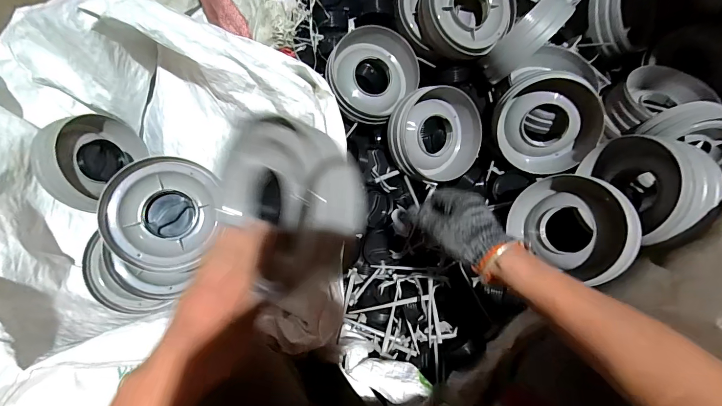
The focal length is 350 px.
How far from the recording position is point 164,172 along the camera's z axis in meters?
0.493

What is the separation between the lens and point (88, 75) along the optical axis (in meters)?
0.563

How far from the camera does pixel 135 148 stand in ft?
2.223

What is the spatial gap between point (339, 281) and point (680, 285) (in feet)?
1.418

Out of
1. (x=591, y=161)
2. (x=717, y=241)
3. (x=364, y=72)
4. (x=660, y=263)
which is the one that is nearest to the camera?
(x=717, y=241)

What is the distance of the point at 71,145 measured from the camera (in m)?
0.572

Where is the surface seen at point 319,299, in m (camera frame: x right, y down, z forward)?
(-0.059, 0.136, 0.494)

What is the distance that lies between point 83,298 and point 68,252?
0.088m

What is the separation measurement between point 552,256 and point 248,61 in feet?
1.688

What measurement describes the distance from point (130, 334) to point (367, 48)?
0.572 meters

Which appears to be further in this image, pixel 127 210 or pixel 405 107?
pixel 405 107

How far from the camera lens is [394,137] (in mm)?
575

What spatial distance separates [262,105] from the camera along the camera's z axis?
1.621 ft

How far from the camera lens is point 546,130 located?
624mm

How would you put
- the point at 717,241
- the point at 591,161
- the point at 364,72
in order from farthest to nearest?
the point at 364,72, the point at 591,161, the point at 717,241

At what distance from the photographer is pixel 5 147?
49.7cm

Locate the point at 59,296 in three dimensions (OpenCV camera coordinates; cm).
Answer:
(-44.8, 13.9, 52.1)

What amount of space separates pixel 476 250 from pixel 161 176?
429mm

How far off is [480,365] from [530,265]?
273 mm

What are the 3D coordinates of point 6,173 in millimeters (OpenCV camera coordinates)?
(-502, -42, 496)

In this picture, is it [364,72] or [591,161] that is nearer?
[591,161]

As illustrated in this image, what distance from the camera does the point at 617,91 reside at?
652mm

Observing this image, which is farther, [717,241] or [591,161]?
[591,161]
